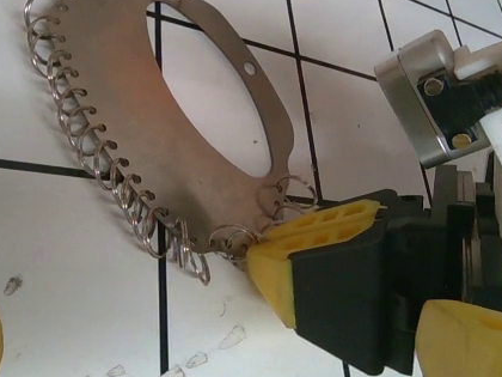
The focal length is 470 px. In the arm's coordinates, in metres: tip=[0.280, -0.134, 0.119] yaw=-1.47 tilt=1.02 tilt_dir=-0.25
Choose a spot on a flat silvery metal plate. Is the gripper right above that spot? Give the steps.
Flat silvery metal plate: pixel (109, 87)
Going straight down, the gripper lands at: (66, 353)
Offset right in the image ≈ 0.004 m
Offset up in the image ≈ 0.118 m
Image right, in the arm's axes = (cos(yaw), sin(yaw)) = (cos(-1.47), sin(-1.47)) = (0.101, -0.995)
Image up, in the arm's axes = (-sin(yaw), cos(yaw)) = (0.995, 0.101)
Move = offset right · image right + offset up · image up = 0.004 · (0.101, -0.995) + 0.118 · (0.995, 0.101) = (0.118, 0.008) m
Goal = tip + move = (0.280, -0.134) + (0.118, 0.008) = (0.398, -0.126) m
Length of the move = √(0.118² + 0.008²) = 0.118 m
Lined up (within 0.02 m)? 0.118 ≥ 0.02, so no
